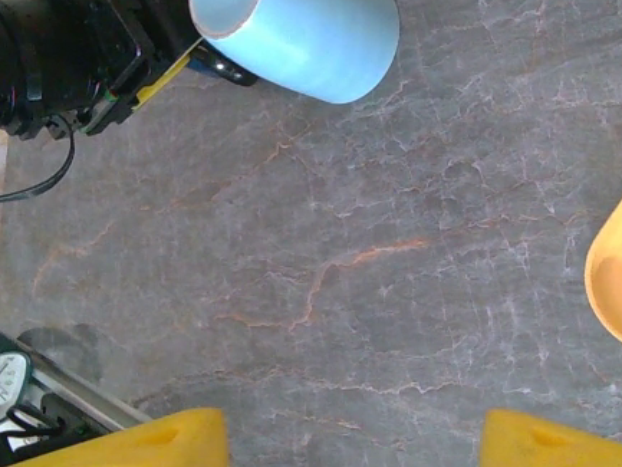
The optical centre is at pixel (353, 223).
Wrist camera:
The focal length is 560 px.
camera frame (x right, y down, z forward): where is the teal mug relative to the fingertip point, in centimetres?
(-3.4, -14.3, 18.5)
